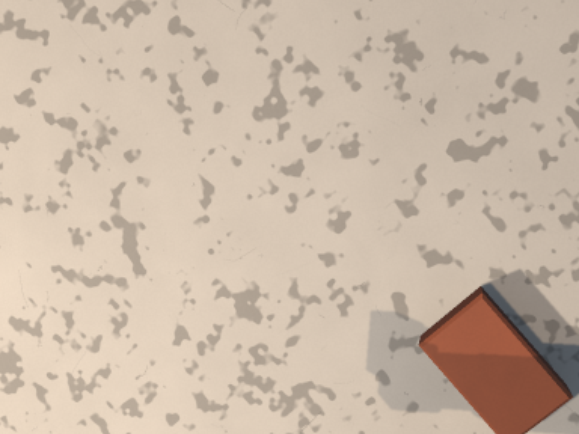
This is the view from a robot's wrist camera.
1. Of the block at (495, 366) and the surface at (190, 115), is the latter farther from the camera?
yes
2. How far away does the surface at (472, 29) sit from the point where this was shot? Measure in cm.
23.2 centimetres
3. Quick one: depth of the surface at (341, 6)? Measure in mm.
242 millimetres
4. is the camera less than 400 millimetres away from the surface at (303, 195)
yes
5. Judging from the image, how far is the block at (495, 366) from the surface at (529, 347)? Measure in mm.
13 millimetres
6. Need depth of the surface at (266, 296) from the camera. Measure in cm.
25.5 centimetres
